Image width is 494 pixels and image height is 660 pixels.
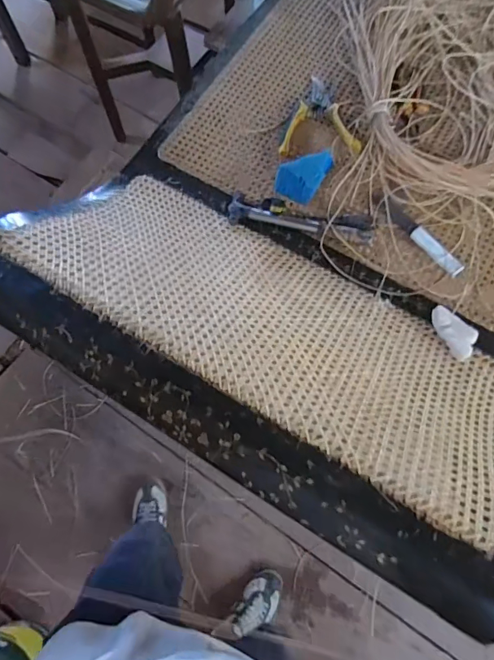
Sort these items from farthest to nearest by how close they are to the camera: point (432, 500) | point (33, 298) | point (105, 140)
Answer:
point (105, 140) → point (33, 298) → point (432, 500)

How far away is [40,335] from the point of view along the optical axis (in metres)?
0.52

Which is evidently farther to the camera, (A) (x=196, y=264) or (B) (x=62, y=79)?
(B) (x=62, y=79)

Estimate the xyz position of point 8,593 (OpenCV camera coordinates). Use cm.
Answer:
(-68.3, 75.6, 119.3)

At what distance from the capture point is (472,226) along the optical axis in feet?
2.25

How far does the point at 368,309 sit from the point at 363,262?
8.4cm

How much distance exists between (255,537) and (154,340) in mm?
946

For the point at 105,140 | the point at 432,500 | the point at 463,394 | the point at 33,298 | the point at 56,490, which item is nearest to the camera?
the point at 432,500

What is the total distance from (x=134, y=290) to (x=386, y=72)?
594mm

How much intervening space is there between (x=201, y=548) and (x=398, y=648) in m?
0.57

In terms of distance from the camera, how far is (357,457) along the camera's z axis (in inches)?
18.32

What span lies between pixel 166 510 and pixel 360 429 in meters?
0.92

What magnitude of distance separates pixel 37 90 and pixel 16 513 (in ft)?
5.69

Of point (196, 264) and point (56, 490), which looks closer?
point (196, 264)

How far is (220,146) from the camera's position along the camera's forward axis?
0.77m

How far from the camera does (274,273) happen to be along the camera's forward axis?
65.2 cm

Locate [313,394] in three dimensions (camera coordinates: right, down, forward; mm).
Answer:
(79, 77, 511)

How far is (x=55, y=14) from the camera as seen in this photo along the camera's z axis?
6.270 feet

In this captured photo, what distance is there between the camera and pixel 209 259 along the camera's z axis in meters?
0.64

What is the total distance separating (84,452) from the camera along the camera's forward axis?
131.6cm

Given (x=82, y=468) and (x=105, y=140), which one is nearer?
(x=82, y=468)

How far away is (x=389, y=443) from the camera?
1.615 feet

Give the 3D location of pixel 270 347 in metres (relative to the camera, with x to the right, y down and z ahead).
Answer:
(0.029, 0.023, 0.545)
